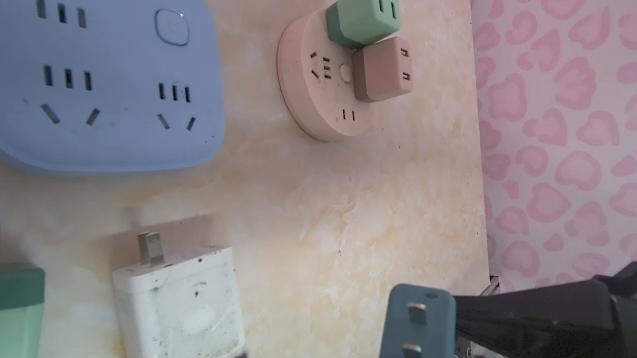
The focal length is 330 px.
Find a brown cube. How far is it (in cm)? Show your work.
Location: (380, 70)
Edges: (353, 73), (412, 65)
Size in the image = sqrt((412 - 353)**2 + (73 - 65)**2) = 60 px
Physical size ~ 5.0 cm
Distance from the camera = focal length * physical size / size in the image = 330 * 5.0 / 60 = 27.5 cm
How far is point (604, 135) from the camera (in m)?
0.584
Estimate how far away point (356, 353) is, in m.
0.321
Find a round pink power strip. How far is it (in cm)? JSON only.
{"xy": [327, 98], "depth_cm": 26.1}
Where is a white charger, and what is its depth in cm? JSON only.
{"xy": [180, 316], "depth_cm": 16.5}
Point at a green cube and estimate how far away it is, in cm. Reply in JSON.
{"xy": [361, 22], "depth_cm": 24.7}
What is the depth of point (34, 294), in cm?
12.7
